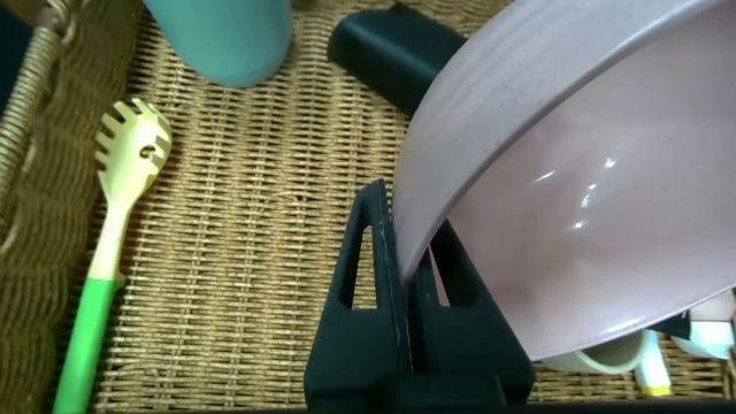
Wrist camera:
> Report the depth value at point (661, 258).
Around 15.0 centimeters.
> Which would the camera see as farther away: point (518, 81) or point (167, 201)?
Point (167, 201) is further away.
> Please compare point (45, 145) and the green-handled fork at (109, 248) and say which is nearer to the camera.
Closer: point (45, 145)
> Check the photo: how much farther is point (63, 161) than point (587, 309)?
Point (63, 161) is 2.4 centimeters farther back.
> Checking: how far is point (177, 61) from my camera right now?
Close to 23.8 centimeters.
